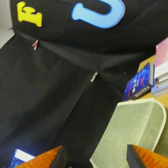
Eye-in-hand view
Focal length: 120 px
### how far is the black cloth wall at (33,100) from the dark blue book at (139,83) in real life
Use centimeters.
~85 cm

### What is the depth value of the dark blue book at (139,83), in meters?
~0.59 m

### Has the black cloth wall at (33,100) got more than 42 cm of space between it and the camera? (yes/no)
yes

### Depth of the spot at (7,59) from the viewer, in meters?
~1.16 m

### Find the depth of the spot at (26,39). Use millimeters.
~1293 mm

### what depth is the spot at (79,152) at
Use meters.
~0.88 m

